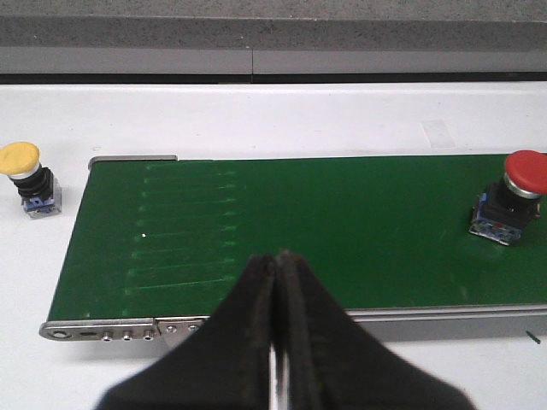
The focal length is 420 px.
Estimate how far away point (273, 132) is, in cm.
50.8
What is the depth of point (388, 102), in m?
0.549
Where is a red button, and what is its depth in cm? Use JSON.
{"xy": [525, 166], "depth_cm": 31.4}
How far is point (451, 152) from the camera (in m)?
0.499
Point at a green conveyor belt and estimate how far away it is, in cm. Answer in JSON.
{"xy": [167, 231], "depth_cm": 33.9}
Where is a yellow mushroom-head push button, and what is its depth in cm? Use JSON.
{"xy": [38, 188], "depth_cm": 40.0}
